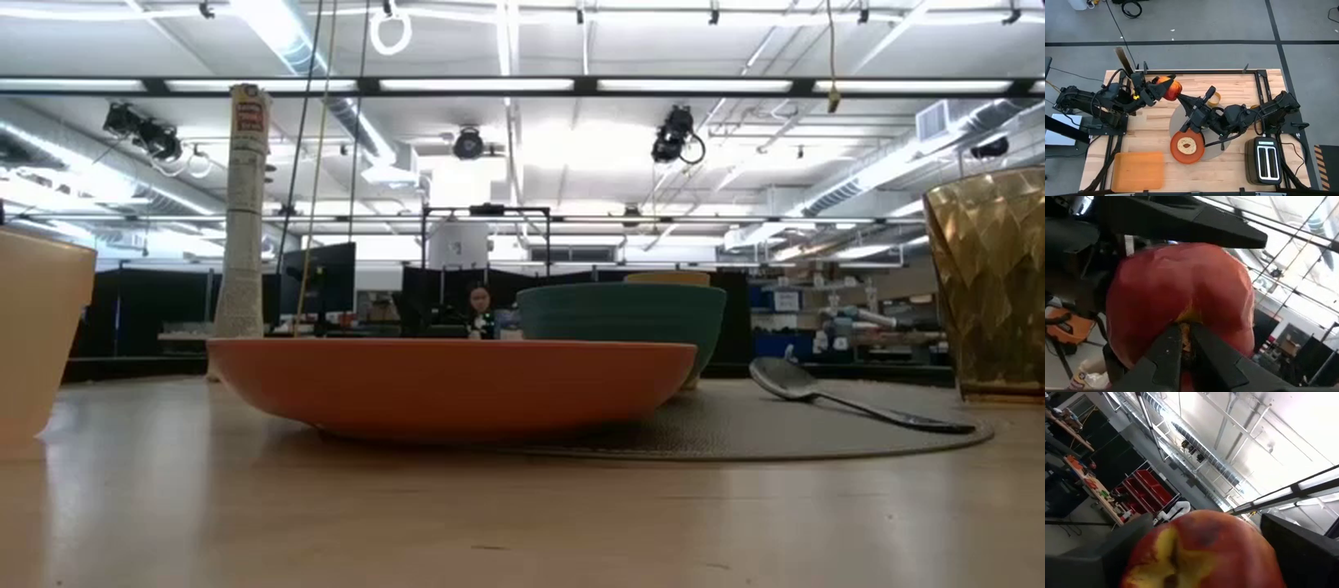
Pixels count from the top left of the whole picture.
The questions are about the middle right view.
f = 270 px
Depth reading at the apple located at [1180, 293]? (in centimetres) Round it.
11 centimetres
